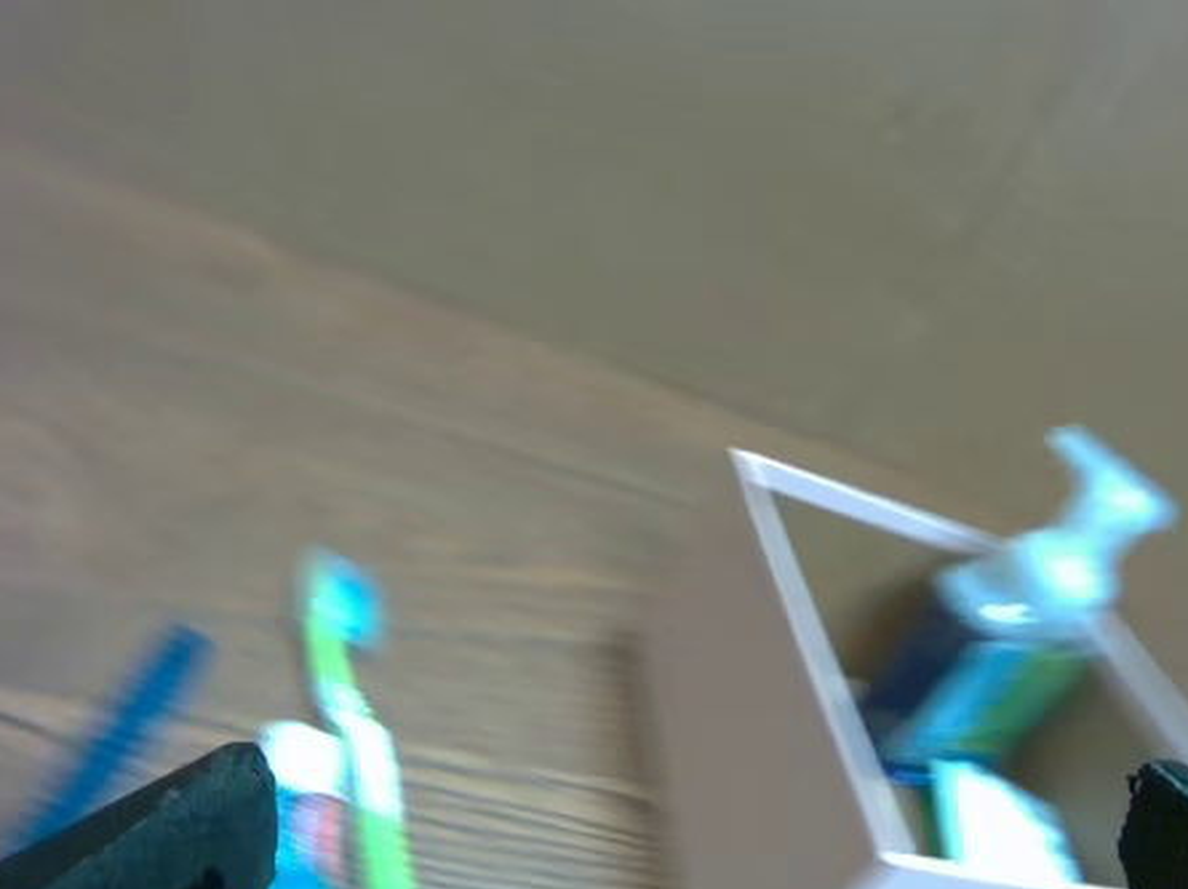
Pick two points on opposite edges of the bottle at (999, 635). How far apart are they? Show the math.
Real size ≈ 16.8 cm
Endpoints: (890, 774), (1133, 469)
Size in the image = sqrt((1133 - 890)^2 + (774 - 469)^2) = 390 px
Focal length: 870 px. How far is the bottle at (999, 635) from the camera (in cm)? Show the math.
Distance = focal length * real size / size in the image = 870 * 16.8 / 390 = 37.5 cm
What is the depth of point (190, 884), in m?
0.080
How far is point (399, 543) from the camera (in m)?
0.366
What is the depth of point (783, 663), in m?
0.276
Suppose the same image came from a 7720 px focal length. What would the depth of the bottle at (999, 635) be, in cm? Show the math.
Distance = focal length * real size / size in the image = 7720 * 16.8 / 390 = 332.6 cm
